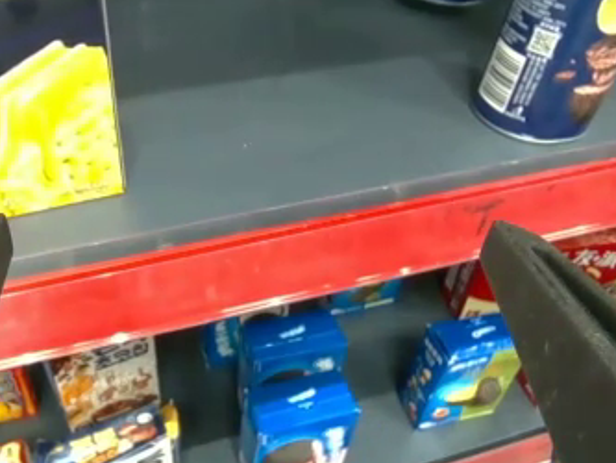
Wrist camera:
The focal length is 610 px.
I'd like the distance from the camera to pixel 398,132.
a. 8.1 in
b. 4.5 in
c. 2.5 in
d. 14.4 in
d. 14.4 in
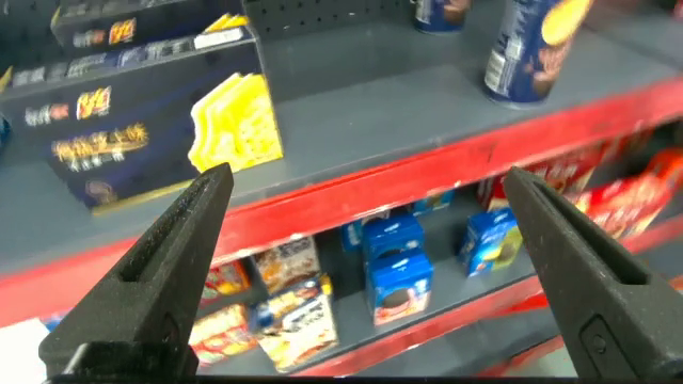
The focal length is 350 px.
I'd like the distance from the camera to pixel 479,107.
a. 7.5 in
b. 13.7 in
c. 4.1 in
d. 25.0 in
b. 13.7 in
